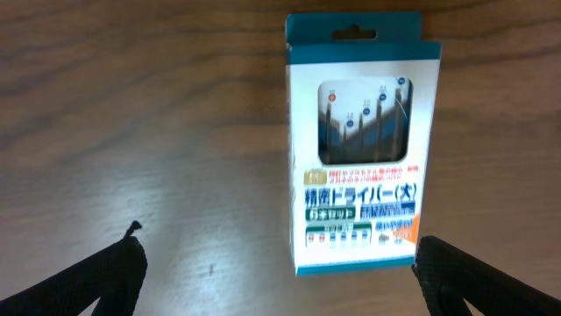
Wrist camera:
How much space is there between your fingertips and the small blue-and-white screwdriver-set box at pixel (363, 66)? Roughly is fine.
100 millimetres
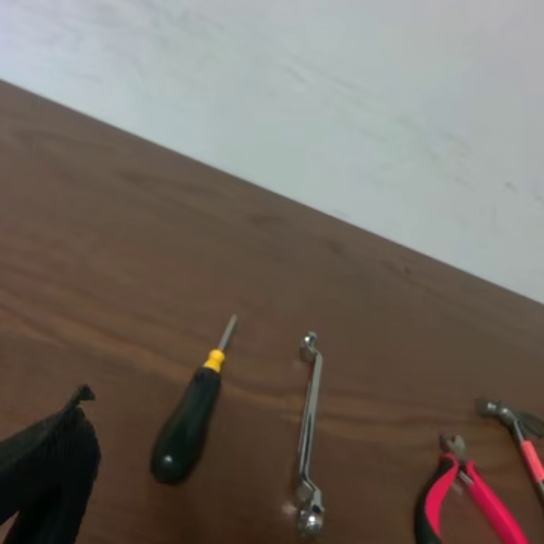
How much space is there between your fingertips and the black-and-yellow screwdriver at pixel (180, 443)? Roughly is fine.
184 millimetres
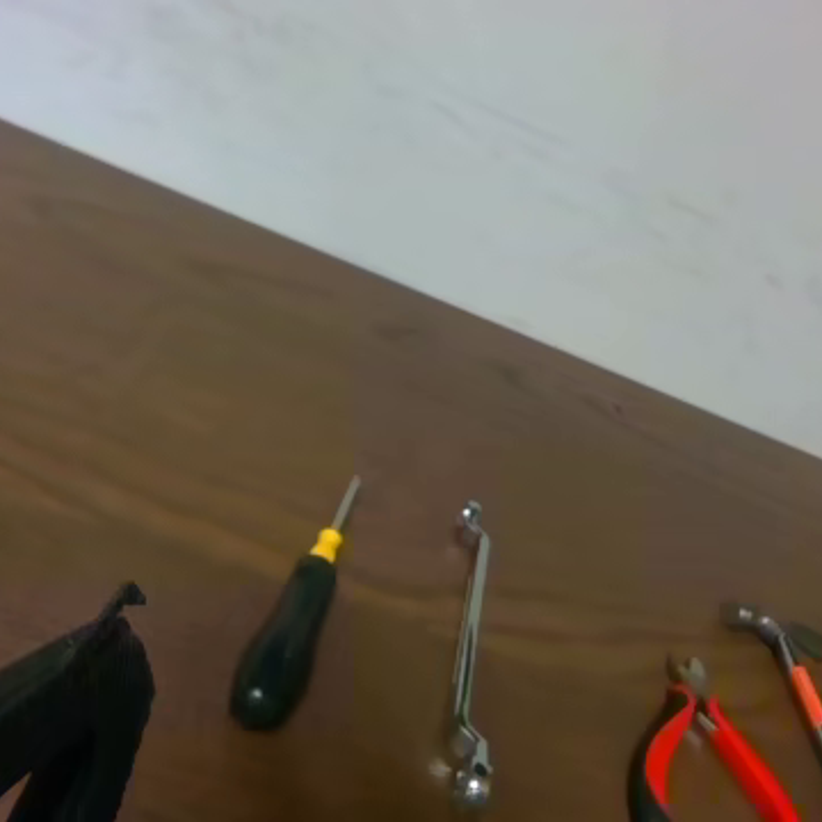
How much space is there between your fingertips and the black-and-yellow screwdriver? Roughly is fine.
184 millimetres
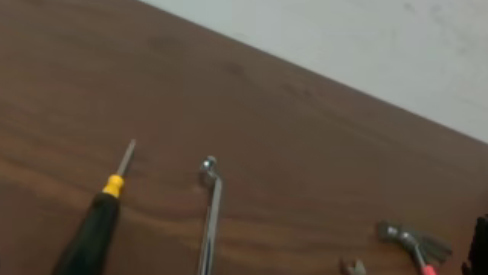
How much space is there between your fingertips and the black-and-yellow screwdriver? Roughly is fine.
189 millimetres
